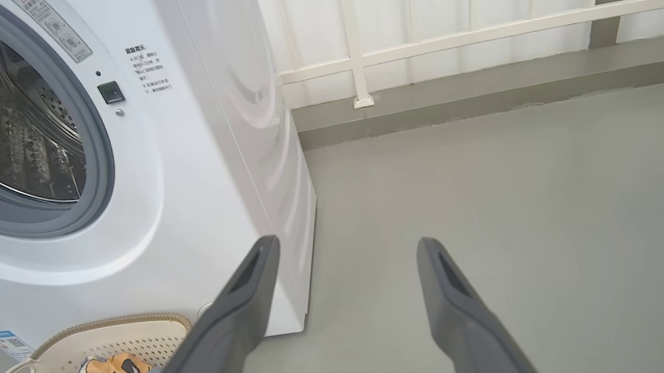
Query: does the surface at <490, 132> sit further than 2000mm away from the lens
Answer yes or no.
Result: No
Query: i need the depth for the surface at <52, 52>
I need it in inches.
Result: 14.1in
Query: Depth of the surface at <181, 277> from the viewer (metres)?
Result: 0.512m
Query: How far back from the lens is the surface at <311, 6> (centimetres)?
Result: 111.5cm
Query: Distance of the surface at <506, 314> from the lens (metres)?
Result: 0.544m
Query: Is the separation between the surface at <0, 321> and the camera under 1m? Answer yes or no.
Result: Yes
